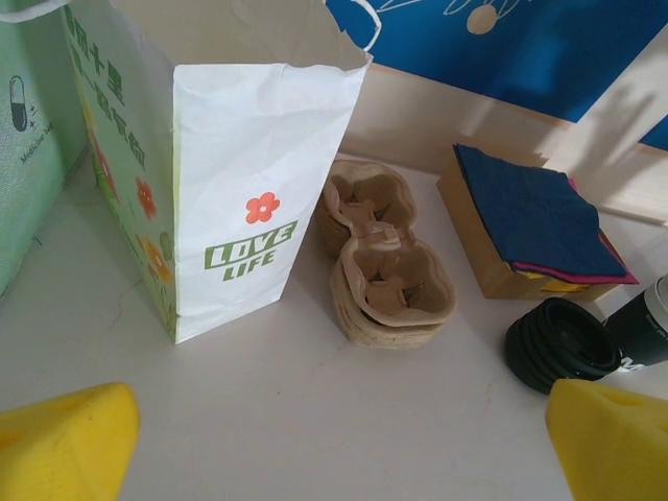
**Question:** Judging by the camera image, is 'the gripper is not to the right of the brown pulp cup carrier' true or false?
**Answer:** true

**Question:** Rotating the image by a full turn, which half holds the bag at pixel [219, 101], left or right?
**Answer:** left

